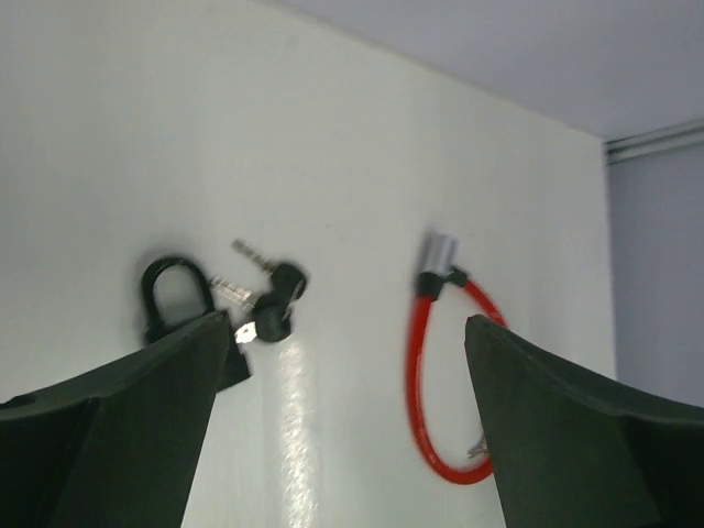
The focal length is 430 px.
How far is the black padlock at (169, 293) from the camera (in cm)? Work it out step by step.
Real span ≈ 3.9 cm
Edge pixels: (145, 306), (204, 275)
Span in pixels = √((204 - 145)² + (306 - 275)²) = 67 px
Depth = focal length × real span / span in pixels = 430 × 3.9 / 67 = 25.0 cm
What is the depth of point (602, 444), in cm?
7.0
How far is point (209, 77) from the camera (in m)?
0.29
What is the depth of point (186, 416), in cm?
11.6
